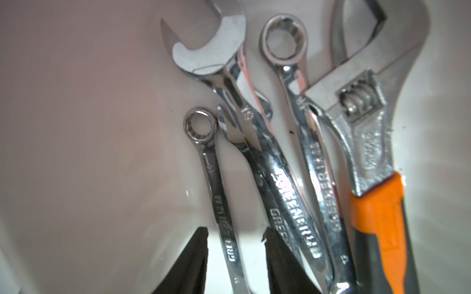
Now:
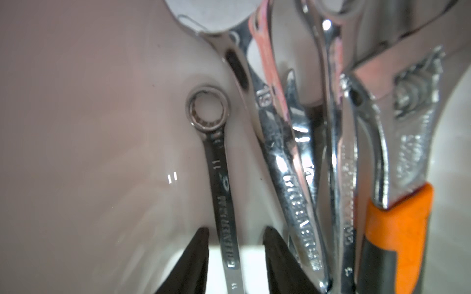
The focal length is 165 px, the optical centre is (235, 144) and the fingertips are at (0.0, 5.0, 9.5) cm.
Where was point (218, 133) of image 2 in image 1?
[210, 143]
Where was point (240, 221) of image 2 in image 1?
[239, 217]
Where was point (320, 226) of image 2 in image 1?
[313, 214]
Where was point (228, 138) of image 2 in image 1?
[219, 147]
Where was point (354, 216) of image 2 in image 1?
[336, 204]
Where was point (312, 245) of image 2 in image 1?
[308, 233]
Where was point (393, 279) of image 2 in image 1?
[380, 259]
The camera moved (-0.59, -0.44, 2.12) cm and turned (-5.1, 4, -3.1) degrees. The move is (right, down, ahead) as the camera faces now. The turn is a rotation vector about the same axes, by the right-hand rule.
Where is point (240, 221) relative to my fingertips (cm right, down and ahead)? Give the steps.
Same point in image 1: (239, 217)
Lens distortion: small
Corrected for the turn = (239, 217) rotated by (5.1, -4, 3.1) degrees = (224, 200)
Shift in y = 200 - 221 = -21 px
Pixels from centre = 200 - 144 = 56 px
Depth = (focal length * move down - pixels from centre * move ahead) / shift = (165 * (-0.44) - 56 * 2.12) / (-21) = (-72.6 - 118.72) / (-21) = -191.32 / (-21) = 9.1 cm
Right of the camera: about 0.3 cm
Down from the camera: about 4.0 cm
From the fingertips = (right, down, depth) - fingertips = (0.3, 4.0, 9.1) - (0.0, 5.0, 9.5) = (0.3, -1.0, -0.4) cm
If I closed now, would that point be between the fingertips? maybe
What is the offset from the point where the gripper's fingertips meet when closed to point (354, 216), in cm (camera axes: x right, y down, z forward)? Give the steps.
Same point in image 1: (336, 204)
Lens distortion: small
Corrected for the turn = (336, 204) rotated by (5.1, -4, 3.1) degrees = (316, 191)
Shift in x = 316 - 354 = -38 px
Pixels from centre = 316 - 235 = 81 px
Depth = (focal length * move right - pixels from centre * move ahead) / shift = (165 * (-0.59) - 81 * 2.12) / (-38) = (-97.35 - 171.72) / (-38) = -269.07 / (-38) = 7.1 cm
Right of the camera: about 5.1 cm
Down from the camera: about 2.9 cm
From the fingertips = (right, down, depth) - fingertips = (5.1, 2.9, 7.1) - (0.0, 5.0, 9.5) = (5.1, -2.1, -2.4) cm
If I closed now, would that point be between the fingertips? no
